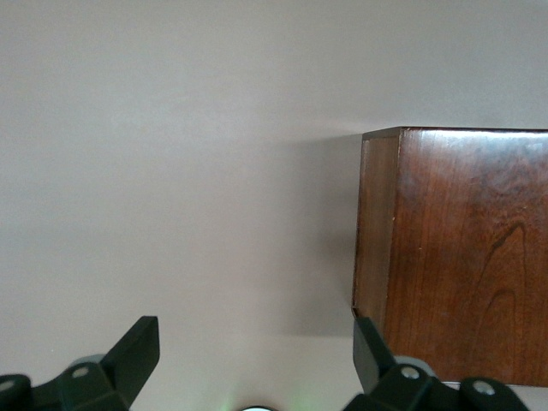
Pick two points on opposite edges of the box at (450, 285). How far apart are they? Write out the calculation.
Actual span: about 33.7 cm
Edge pixels: (448, 379), (455, 129)
Span in the image = sqrt((455 - 448)^2 + (379 - 129)^2) = 250 px
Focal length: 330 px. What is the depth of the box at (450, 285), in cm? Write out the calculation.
Distance = focal length * actual span / span in the image = 330 * 33.7 / 250 = 44.5 cm
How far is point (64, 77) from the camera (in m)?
0.607
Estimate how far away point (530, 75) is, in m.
0.578
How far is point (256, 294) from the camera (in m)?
0.668
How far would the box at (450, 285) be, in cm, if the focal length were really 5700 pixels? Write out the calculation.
Distance = focal length * actual span / span in the image = 5700 * 33.7 / 250 = 768.4 cm
